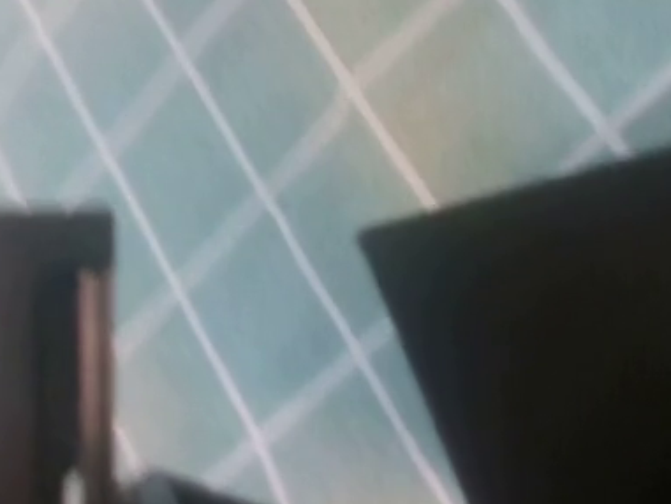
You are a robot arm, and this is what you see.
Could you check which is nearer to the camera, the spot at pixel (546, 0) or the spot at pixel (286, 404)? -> the spot at pixel (546, 0)
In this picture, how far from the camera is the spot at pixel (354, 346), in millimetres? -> 243mm
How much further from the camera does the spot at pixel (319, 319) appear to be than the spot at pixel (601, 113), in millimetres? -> 44mm
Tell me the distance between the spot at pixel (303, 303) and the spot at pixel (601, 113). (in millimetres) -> 86mm
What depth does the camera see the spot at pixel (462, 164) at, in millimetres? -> 225mm
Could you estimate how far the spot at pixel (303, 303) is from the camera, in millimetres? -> 252mm
